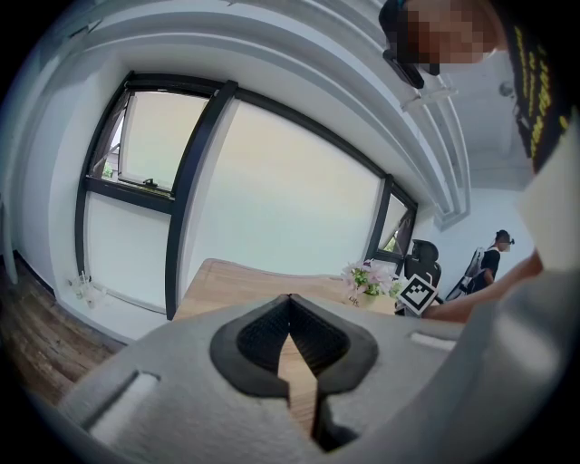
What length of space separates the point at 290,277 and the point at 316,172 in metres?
0.828

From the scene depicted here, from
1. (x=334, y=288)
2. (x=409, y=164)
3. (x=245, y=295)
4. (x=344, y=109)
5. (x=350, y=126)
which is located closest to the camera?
(x=245, y=295)

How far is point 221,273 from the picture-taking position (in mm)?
455

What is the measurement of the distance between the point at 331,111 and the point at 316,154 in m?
0.338

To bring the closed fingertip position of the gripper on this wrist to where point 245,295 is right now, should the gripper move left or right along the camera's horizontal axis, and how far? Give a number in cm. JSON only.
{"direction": "left", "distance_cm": 14.0}

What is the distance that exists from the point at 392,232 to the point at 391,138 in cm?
135.4

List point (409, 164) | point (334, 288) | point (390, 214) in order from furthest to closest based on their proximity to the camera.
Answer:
1. point (390, 214)
2. point (409, 164)
3. point (334, 288)

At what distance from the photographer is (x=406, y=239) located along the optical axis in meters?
1.729

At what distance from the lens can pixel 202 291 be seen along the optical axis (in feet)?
1.043

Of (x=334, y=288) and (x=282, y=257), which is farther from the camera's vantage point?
(x=282, y=257)

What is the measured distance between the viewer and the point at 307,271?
114.9cm

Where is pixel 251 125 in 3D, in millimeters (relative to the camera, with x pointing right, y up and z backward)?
(-271, 731, -800)

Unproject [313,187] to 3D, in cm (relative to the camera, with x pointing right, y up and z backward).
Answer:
(17.7, 33.9, -103.9)

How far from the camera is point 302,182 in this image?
3.280 feet

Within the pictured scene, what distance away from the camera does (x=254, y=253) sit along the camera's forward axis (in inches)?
37.69

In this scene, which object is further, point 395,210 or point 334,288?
point 395,210

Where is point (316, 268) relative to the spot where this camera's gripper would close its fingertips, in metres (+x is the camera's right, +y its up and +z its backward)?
(0.225, -0.289, -1.070)

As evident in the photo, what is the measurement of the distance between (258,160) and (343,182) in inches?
29.47

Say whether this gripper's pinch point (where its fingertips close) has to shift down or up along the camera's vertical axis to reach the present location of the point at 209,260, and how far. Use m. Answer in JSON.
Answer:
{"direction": "down", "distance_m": 0.074}

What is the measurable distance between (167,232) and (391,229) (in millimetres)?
2445

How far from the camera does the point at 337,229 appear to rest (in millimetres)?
1195

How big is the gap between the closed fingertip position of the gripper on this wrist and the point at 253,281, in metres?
0.409

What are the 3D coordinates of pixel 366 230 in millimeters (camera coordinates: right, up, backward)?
(808, -5, -1347)

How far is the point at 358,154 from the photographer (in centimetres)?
109.5

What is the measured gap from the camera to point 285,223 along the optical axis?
1004mm

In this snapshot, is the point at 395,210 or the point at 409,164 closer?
the point at 409,164

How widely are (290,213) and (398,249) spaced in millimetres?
1891
